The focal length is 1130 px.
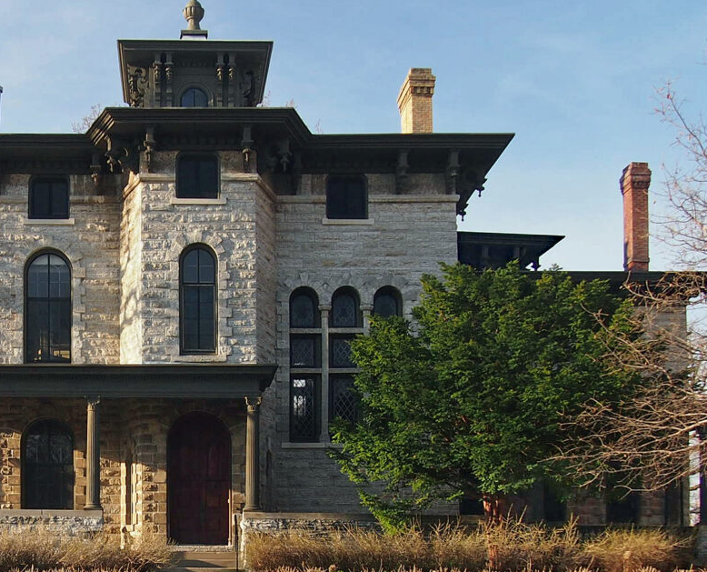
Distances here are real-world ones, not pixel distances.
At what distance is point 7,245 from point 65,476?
5.59m

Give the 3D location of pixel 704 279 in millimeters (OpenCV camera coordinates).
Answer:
(4864, -87, 15901)

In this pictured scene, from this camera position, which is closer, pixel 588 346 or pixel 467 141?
pixel 588 346

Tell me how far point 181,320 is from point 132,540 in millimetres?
5004

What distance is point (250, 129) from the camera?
25699 millimetres

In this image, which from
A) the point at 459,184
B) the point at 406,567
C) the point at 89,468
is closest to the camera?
the point at 406,567

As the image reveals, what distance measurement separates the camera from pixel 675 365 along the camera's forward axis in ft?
87.6

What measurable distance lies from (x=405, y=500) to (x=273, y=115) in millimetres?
9040

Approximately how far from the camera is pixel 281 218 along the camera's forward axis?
1073 inches

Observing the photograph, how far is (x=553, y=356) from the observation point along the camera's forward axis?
21434 millimetres

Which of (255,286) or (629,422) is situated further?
(255,286)

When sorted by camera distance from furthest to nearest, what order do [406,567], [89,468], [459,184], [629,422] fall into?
[459,184] → [89,468] → [406,567] → [629,422]

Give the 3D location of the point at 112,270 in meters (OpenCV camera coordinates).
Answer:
(-5.74, -0.37, 26.75)

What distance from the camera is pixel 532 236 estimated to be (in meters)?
29.4

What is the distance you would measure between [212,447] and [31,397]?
13.7ft

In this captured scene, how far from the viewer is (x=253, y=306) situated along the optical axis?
997 inches

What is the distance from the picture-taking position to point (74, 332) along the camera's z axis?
26.3 m

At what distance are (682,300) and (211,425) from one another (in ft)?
40.8

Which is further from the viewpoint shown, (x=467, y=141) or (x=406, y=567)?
(x=467, y=141)

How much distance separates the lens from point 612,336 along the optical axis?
55.6 ft

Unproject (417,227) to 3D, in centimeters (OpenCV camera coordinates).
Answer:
(154, -140, 2739)

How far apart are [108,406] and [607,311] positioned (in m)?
11.3

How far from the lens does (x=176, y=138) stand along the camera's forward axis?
2600cm
